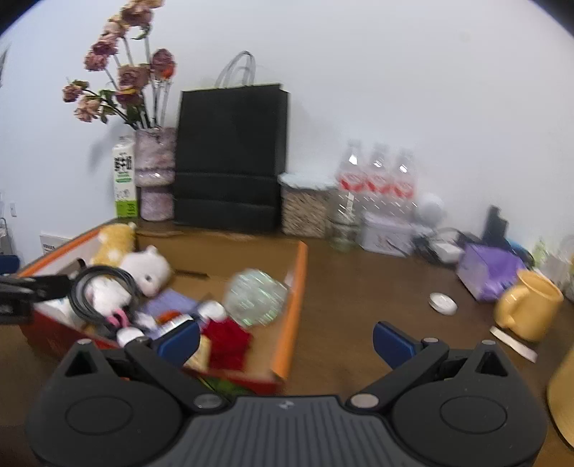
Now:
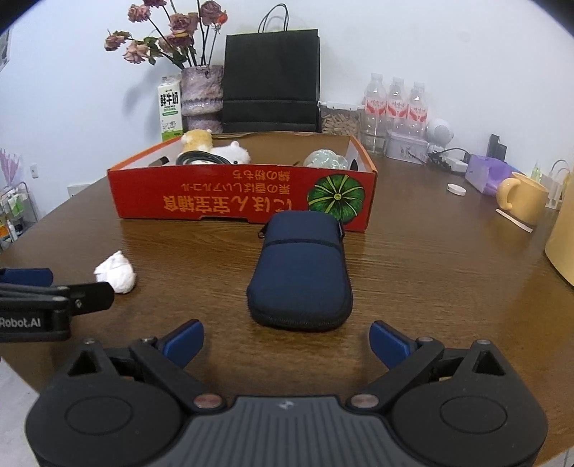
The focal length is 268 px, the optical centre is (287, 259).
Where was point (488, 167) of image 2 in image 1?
[487, 264]
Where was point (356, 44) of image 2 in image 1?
[332, 101]
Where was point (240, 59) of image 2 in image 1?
[193, 121]
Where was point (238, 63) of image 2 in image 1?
[190, 126]
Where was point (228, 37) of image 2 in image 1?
[183, 93]
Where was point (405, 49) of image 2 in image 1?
[392, 105]
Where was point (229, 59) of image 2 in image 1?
[183, 120]
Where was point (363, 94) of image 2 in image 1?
[337, 165]
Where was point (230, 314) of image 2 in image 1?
out of view
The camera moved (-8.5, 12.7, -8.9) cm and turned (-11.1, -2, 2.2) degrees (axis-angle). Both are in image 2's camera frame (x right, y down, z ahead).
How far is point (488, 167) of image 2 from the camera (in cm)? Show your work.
Same point in image 1: (487, 264)
Lens distortion: too large to triangulate
Depth ≈ 43.1 cm
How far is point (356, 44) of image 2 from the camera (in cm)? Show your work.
Same point in image 1: (332, 101)
Lens distortion: too large to triangulate
Depth ≈ 54.9 cm
